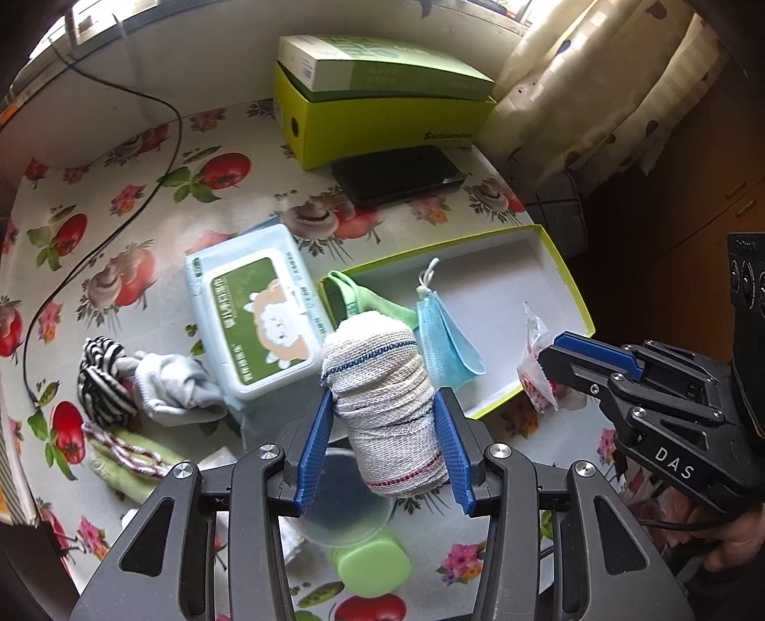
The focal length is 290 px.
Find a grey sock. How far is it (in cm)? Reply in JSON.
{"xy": [177, 387], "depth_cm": 16.8}
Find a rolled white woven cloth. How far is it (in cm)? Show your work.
Location: (383, 397)
Endpoints: (345, 423), (433, 388)
Span in pixels = √((433 − 345)² + (423 − 388)²) = 95 px
Physical span ≈ 3.9 cm
Depth = focal length × physical span ÷ span in pixels = 290 × 3.9 ÷ 95 = 11.9 cm
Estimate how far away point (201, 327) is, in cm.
18.1
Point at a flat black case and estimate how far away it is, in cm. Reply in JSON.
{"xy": [397, 175], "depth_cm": 32.5}
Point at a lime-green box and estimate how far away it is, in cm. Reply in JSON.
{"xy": [383, 120], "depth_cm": 28.3}
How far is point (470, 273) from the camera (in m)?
0.304
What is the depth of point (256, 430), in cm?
17.9
